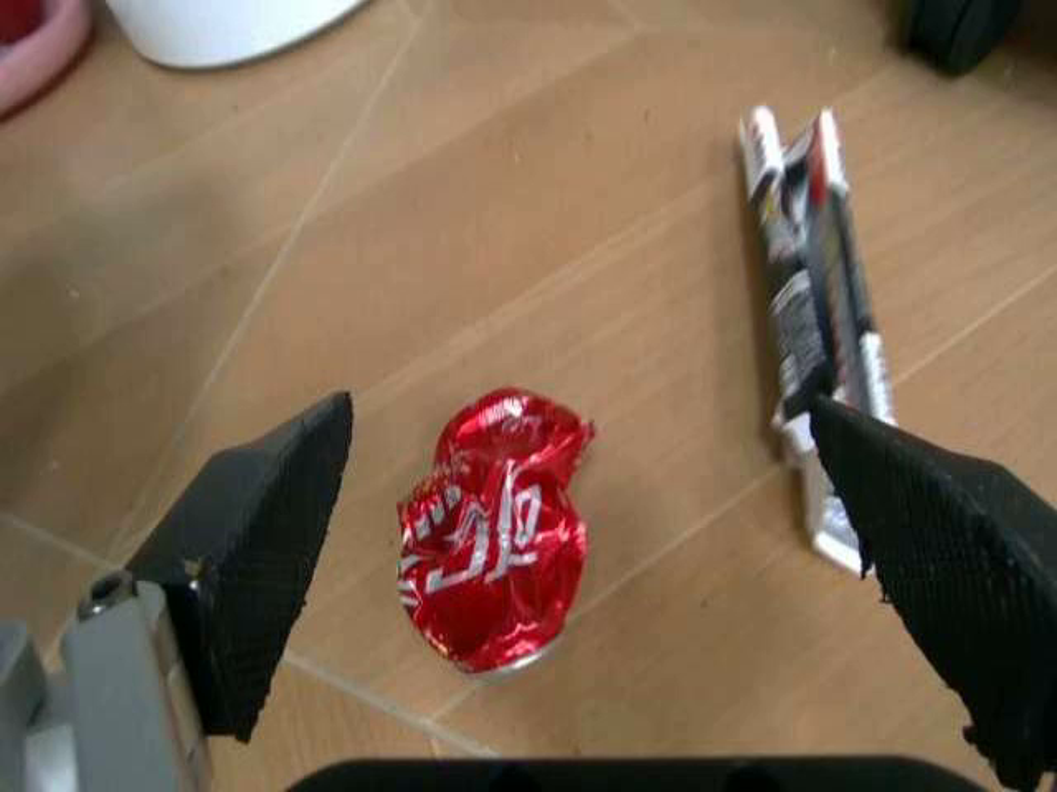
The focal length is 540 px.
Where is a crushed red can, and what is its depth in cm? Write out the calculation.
Location: (492, 525)
Endpoints: (401, 525), (587, 535)
Size in pixels = sqrt((587 - 401)^2 + (535 - 525)^2) = 186 px
Actual size: about 7.8 cm
Distance = focal length * actual size / size in pixels = 540 * 7.8 / 186 = 22.6 cm
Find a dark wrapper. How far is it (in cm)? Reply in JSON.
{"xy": [813, 314], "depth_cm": 24.7}
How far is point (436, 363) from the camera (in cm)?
31.9
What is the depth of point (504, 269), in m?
0.344
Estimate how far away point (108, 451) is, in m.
0.331
